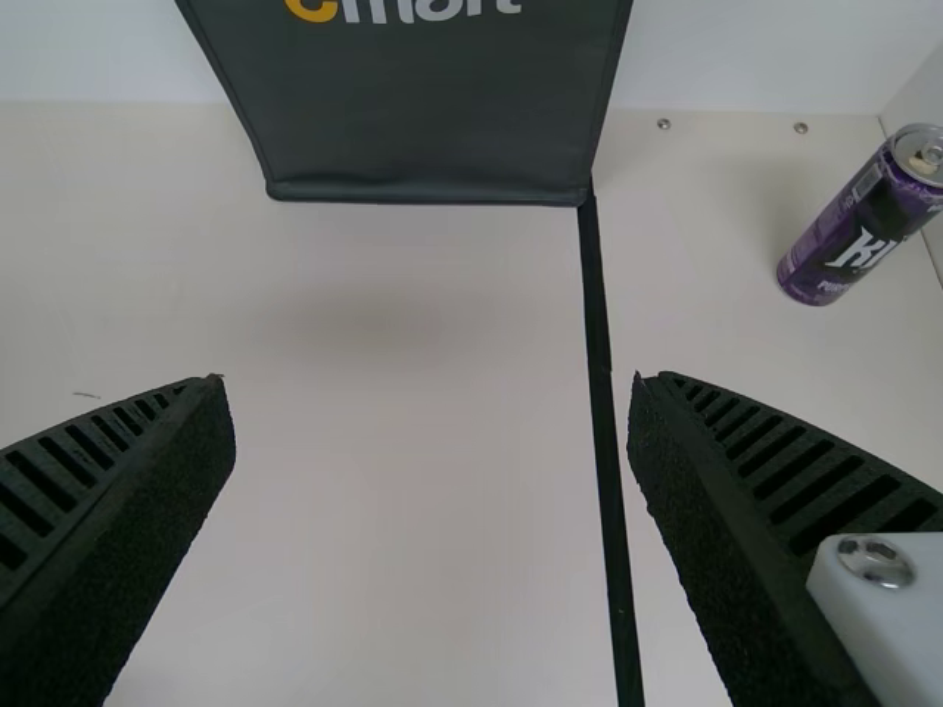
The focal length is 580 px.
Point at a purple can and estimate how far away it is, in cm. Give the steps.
Position in the image: (892, 198)
Opposite edges: (843, 189), (898, 244)
Apparent size = sqrt((898 - 843)**2 + (244 - 189)**2) = 78 px
Actual size ~ 5.4 cm
Distance from the camera = focal length * actual size / apparent size = 580 * 5.4 / 78 = 40.2 cm
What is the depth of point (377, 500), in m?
0.425
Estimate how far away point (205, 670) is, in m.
0.377
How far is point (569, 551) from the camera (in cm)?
41.1
